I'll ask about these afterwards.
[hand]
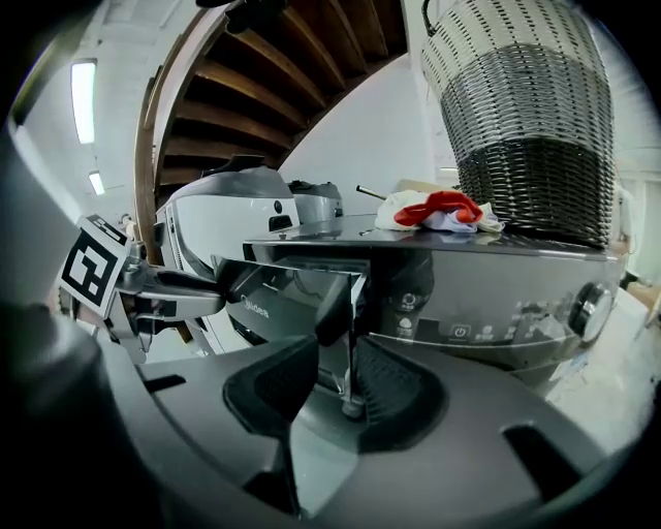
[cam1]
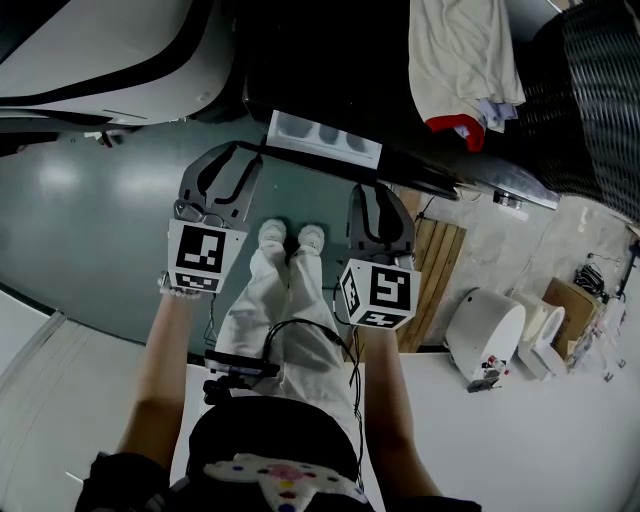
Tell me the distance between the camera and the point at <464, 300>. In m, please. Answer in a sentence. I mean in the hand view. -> From the lens, the point at <464, 300> is about 0.107 metres away.
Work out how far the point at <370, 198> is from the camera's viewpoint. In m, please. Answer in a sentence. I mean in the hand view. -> The z-distance from the camera to the point at <370, 198> is 1.503 metres.
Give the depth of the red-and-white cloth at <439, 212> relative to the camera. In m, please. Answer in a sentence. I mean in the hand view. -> The red-and-white cloth at <439, 212> sits 0.151 metres from the camera.
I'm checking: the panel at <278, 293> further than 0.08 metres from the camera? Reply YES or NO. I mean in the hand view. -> YES
